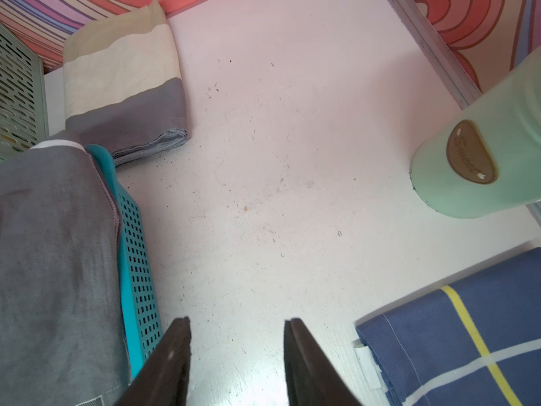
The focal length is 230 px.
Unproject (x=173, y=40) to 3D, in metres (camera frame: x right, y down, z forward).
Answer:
(-0.176, -0.271, 0.389)

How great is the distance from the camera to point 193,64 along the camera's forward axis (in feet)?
1.263

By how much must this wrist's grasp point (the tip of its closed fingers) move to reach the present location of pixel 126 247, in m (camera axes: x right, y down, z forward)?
(-0.141, -0.007, 0.127)

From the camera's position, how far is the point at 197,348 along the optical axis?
0.923 feet

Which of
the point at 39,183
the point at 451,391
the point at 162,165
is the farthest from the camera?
the point at 162,165

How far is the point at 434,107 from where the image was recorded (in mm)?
350

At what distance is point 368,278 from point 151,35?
1.651 ft

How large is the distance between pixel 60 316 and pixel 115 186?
126 mm

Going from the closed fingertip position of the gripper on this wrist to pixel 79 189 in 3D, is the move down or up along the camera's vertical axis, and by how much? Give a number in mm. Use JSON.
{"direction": "up", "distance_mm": 63}

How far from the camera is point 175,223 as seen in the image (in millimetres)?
319

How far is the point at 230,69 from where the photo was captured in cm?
37.9

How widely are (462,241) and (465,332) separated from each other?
9.6 centimetres

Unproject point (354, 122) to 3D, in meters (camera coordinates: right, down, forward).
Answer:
(0.120, -0.110, 0.348)

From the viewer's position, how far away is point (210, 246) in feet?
1.018

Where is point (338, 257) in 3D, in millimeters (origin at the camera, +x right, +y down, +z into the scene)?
(85, 65, 304)

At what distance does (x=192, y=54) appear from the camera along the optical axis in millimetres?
389

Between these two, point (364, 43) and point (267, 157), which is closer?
point (267, 157)

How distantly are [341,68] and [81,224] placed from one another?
0.399m

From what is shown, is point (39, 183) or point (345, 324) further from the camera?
point (345, 324)

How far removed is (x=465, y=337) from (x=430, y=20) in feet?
1.404

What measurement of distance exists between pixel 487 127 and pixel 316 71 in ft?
0.776

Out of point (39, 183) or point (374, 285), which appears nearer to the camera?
point (39, 183)

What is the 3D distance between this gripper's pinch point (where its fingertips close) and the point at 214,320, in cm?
22.4

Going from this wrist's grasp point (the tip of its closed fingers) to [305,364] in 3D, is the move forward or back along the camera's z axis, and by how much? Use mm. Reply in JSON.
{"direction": "back", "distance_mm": 23}

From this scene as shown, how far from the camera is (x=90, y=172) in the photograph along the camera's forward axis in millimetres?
210

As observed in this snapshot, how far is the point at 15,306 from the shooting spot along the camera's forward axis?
0.527 ft

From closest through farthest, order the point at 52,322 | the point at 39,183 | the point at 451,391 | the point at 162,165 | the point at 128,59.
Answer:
the point at 52,322
the point at 39,183
the point at 451,391
the point at 162,165
the point at 128,59
